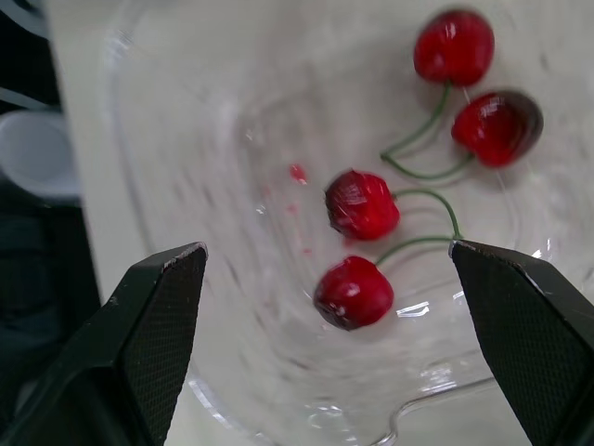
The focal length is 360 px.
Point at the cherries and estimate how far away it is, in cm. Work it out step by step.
Location: (362, 203)
Edge pixels: (345, 173), (374, 239)
Size in pixels = sqrt((374 - 345)^2 + (239 - 173)^2) = 72 px
True size: about 3.2 cm
Depth = focal length * true size / size in pixels = 360 * 3.2 / 72 = 16.0 cm
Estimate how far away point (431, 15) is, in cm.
16.7
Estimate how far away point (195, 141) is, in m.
0.19
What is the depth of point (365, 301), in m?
0.15
